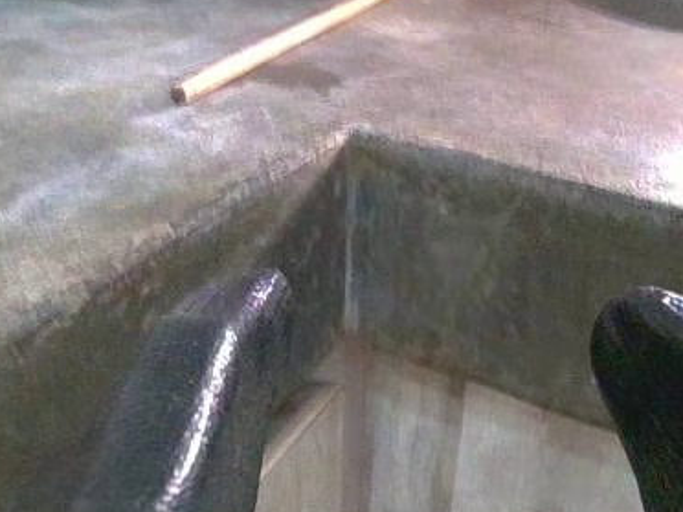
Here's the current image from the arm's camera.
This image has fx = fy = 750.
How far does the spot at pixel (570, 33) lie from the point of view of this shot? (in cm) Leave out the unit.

33.5

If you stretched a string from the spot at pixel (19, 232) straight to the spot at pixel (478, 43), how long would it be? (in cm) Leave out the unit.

21.6

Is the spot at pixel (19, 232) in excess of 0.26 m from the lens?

No.

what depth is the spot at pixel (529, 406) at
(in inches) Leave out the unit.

9.4

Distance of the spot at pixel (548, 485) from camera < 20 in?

Yes.

